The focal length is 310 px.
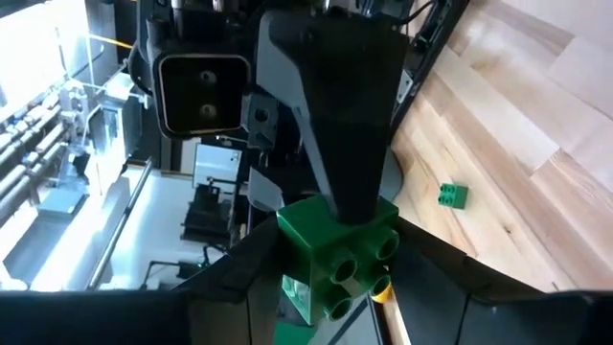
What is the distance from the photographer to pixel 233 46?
15.8 cm

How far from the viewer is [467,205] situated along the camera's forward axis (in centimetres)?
42.4

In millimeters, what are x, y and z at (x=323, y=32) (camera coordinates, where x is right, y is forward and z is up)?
(5, 116, 54)

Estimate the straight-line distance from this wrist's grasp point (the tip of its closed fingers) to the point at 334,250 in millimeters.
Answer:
28

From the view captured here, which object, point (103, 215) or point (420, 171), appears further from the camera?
point (103, 215)

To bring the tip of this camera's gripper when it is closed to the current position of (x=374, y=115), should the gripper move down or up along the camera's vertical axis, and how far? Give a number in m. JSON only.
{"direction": "up", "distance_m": 0.039}

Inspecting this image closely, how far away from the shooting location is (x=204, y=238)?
14.991ft

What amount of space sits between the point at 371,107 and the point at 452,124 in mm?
432

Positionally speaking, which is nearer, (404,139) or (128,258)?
(404,139)

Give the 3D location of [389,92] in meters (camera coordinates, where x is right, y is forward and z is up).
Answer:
(0.029, 0.112, 0.030)

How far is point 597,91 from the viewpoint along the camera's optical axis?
29.2cm

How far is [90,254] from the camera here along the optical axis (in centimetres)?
428.3

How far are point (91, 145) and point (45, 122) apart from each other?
728 mm

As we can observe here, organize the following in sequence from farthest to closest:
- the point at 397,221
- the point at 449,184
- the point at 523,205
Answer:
1. the point at 449,184
2. the point at 523,205
3. the point at 397,221

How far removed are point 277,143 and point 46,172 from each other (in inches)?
207.66

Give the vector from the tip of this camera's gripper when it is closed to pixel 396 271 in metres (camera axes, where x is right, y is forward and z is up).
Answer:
(0.015, -0.019, -0.009)

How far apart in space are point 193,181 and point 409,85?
5.091 m

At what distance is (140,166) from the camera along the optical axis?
5429 mm

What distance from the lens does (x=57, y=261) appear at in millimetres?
3916

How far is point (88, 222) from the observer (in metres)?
4.458

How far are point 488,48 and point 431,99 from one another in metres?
0.127

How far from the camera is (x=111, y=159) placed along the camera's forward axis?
4989 millimetres

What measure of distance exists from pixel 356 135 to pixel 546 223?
323mm

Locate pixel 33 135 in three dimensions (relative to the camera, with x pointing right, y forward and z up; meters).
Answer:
(-3.475, 3.859, 0.503)

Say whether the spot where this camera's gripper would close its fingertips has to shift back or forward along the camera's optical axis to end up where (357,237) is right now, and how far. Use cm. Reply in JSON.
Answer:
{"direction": "back", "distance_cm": 2.5}

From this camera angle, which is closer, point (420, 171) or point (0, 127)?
point (420, 171)

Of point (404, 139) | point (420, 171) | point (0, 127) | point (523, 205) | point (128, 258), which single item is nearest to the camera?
point (523, 205)
